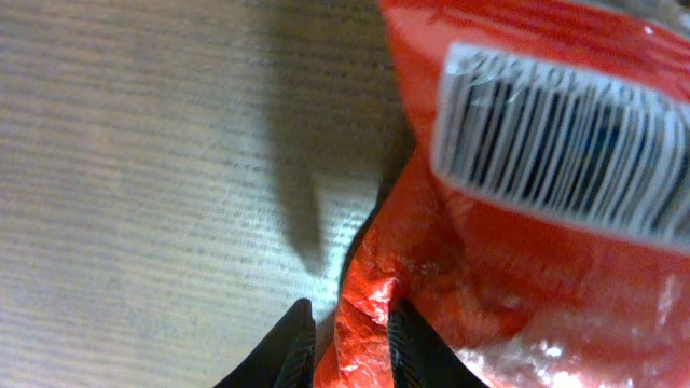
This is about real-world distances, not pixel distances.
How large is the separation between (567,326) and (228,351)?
0.108 metres

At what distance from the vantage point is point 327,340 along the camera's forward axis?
116mm

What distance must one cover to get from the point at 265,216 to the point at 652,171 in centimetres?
9.7

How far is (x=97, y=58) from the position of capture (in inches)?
3.48

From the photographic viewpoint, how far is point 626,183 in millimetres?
81

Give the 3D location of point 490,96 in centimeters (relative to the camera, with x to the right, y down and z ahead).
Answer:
(3.2, -2.2, 7.8)

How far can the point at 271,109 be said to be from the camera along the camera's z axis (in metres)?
0.089

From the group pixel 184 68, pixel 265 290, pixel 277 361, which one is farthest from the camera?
pixel 265 290

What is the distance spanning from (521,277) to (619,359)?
0.127ft

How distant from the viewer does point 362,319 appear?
0.100 metres

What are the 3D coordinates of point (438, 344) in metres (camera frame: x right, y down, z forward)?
(0.017, 0.029, 0.067)

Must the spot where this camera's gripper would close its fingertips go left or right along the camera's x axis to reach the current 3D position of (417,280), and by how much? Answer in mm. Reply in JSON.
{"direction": "right", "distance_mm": 20}

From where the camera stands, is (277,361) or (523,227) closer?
(277,361)

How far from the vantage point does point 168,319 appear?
0.120 metres

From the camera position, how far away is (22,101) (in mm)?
95

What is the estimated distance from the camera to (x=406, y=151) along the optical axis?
0.090 meters

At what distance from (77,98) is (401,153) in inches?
3.46

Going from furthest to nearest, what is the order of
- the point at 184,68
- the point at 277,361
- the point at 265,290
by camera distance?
the point at 265,290 > the point at 184,68 > the point at 277,361

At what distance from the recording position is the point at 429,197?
8.9cm

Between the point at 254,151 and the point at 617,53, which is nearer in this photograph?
the point at 617,53

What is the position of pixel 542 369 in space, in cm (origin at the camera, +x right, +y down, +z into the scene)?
(5.6, 5.0, 10.0)

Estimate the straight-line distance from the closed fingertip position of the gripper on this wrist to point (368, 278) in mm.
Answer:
13

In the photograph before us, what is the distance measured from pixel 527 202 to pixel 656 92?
0.113 ft

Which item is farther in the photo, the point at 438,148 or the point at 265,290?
the point at 265,290

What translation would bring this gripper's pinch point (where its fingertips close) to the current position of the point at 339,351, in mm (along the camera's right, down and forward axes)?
(-2, 14, 10)

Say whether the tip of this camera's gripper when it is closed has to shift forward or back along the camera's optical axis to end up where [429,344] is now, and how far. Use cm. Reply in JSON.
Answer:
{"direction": "back", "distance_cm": 2.9}

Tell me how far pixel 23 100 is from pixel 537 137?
5.26 inches
